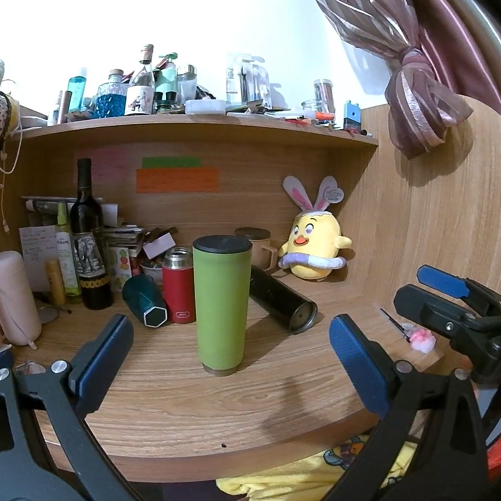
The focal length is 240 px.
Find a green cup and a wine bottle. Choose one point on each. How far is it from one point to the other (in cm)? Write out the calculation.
Green cup: at (222, 258), depth ≈ 23.6 cm
Wine bottle: at (85, 216), depth ≈ 37.0 cm
Difference in the image plane ≈ 26.8 cm
Depth difference = 37.0 − 23.6 = 13.4 cm
Total distance = √(difference in the image plane² + depth difference²) = √(26.8² + 13.4²) = 30.0 cm
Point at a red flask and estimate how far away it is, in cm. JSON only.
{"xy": [179, 296], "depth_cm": 38.7}
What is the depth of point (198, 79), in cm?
50.7
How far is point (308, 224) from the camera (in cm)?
56.6
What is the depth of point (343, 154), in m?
0.551
